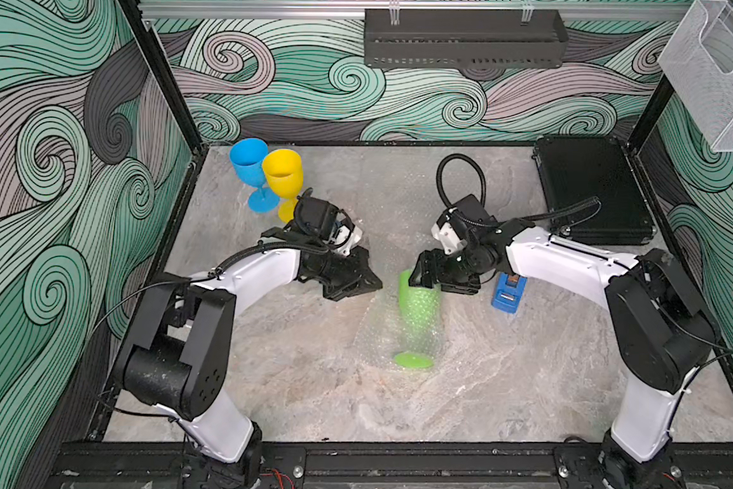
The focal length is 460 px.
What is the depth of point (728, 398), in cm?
82.8
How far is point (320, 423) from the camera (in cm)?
80.1
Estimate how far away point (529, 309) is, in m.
0.94
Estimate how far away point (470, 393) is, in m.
0.84
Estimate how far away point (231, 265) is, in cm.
55.7
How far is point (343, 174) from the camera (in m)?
1.18
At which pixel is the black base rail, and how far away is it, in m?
(433, 461), 0.764 m
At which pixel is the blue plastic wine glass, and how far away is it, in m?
(246, 154), 0.992 m
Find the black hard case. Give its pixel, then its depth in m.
(594, 196), 0.632 m
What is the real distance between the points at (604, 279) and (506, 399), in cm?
41.6
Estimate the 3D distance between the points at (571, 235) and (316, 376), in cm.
59.7
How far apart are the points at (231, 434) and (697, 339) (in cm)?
56.1
